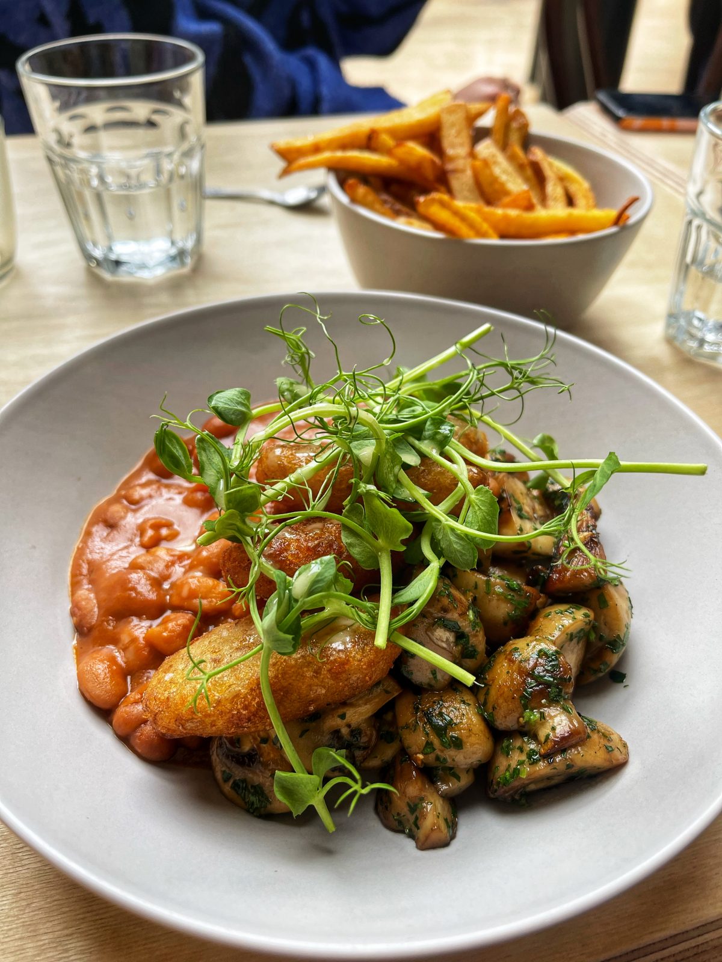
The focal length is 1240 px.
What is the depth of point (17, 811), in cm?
33.3
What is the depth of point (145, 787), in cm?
35.9
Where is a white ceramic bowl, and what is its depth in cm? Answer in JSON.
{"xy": [505, 258], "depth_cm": 49.2}
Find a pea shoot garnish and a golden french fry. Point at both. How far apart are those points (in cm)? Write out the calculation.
Pea shoot garnish: pixel (375, 502), depth ≈ 36.3 cm
Golden french fry: pixel (363, 127), depth ≈ 52.1 cm
Difference across the image ≈ 15.5 cm
Depth difference = 52.1 - 36.3 = 15.8 cm
Distance = √(difference across the image² + depth difference²) = √(15.5² + 15.8²) = 22.1 cm
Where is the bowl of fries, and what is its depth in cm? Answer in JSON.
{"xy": [478, 204], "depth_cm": 50.6}
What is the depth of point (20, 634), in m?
0.382
